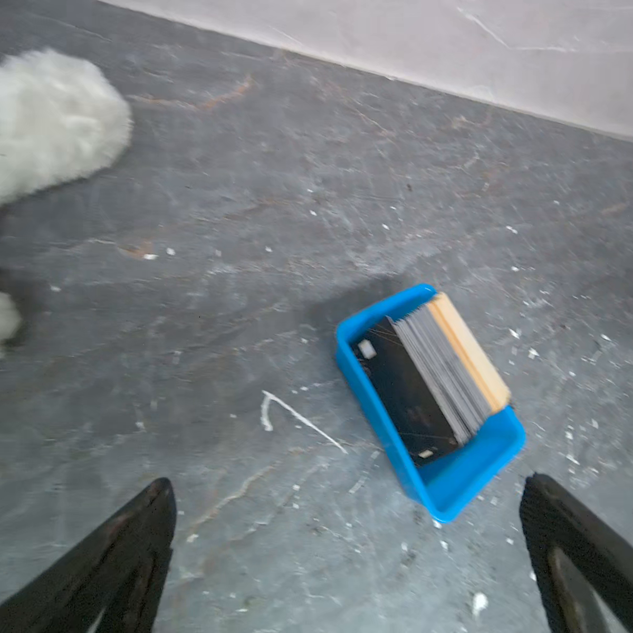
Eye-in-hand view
State the distance between the gripper fingertips and the blue tray at (461, 488). Tell me briefly.
About 167 mm from the blue tray at (461, 488).
